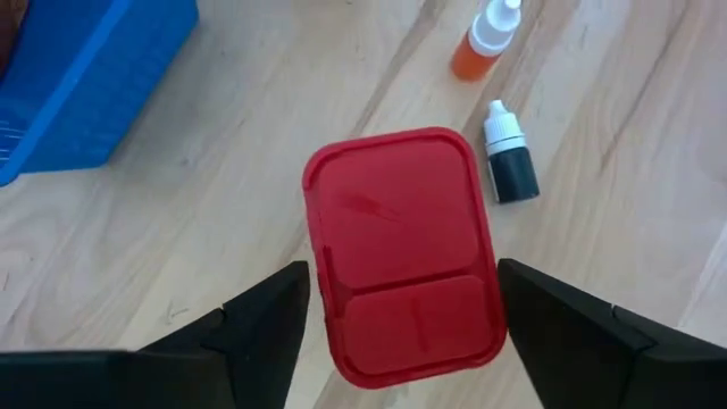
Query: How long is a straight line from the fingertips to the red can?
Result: Around 1.6 centimeters
